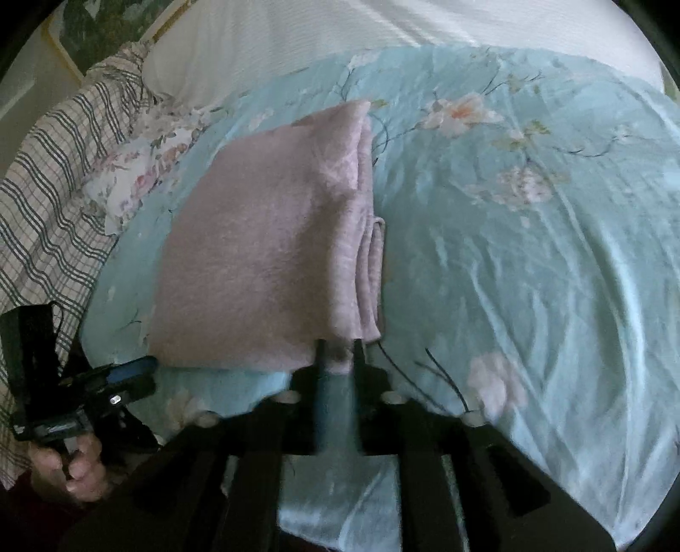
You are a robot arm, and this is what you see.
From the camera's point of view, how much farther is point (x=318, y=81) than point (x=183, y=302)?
~19 centimetres
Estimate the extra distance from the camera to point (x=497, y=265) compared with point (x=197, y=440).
~7 centimetres
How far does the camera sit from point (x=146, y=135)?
~52 centimetres
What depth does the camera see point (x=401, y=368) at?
~13 centimetres
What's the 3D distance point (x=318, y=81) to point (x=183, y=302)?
~46 centimetres
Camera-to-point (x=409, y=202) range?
~20 centimetres
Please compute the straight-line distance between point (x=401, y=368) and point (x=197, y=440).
~11 centimetres
